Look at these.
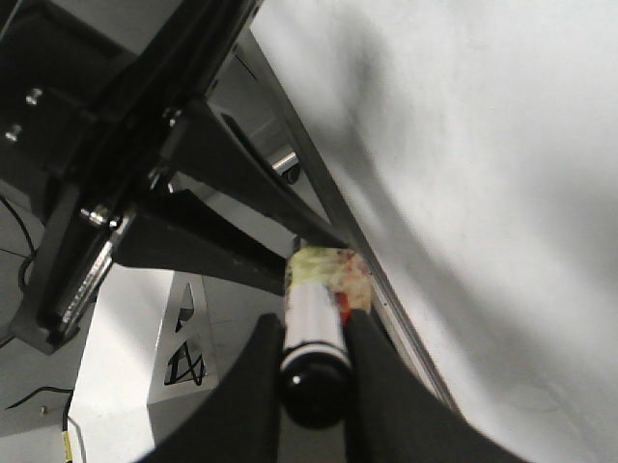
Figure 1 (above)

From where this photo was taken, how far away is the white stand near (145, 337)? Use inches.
21.1
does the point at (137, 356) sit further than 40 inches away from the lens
No.
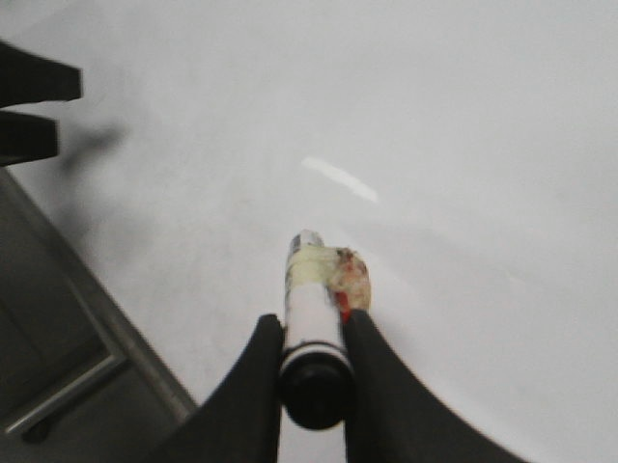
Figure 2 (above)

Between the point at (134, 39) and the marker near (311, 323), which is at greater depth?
point at (134, 39)
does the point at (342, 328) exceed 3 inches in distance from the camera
Yes.
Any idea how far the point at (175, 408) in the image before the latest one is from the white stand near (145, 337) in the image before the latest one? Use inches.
4.3
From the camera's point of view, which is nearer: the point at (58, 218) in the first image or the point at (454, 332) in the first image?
point at (58, 218) in the first image
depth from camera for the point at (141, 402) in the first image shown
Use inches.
21.5
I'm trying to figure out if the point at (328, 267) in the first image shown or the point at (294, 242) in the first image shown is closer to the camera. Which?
point at (328, 267) in the first image shown
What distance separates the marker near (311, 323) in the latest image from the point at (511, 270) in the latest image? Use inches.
5.1
